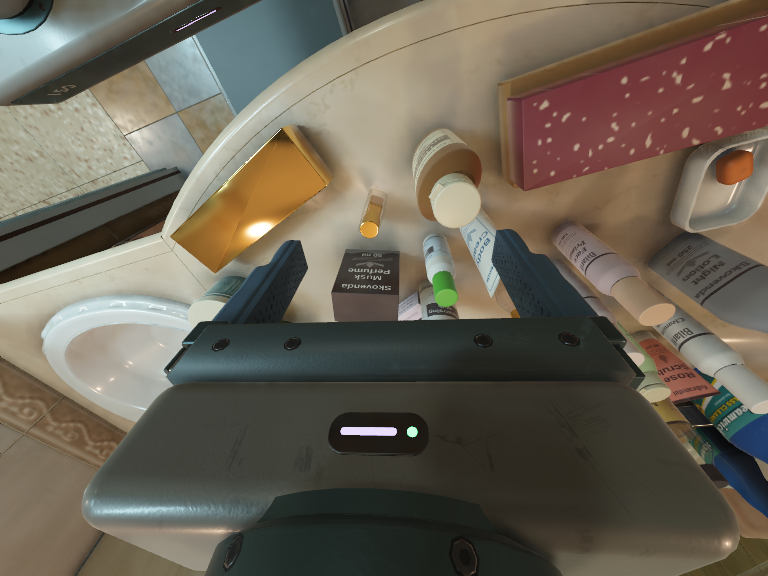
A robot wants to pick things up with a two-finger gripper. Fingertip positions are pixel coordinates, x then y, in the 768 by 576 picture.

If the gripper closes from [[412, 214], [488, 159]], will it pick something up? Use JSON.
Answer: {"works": true}

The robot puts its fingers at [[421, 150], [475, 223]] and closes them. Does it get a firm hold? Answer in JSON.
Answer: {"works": true}

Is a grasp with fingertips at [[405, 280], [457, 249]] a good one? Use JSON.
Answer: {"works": false, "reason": "slips"}

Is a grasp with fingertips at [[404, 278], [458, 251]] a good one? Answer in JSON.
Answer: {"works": false, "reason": "slips"}

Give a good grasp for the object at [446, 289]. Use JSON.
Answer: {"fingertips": [[423, 284], [462, 275]]}

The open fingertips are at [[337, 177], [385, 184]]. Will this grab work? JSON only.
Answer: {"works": false, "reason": "misses"}

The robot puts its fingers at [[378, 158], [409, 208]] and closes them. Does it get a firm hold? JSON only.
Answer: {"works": false, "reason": "misses"}

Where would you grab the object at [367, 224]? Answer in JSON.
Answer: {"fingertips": [[355, 216], [388, 220]]}

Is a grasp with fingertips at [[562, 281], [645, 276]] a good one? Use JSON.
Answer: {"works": false, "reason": "finger_hits_object"}

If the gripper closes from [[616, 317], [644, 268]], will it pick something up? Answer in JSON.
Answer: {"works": true}

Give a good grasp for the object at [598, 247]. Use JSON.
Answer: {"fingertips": [[607, 308], [659, 276]]}

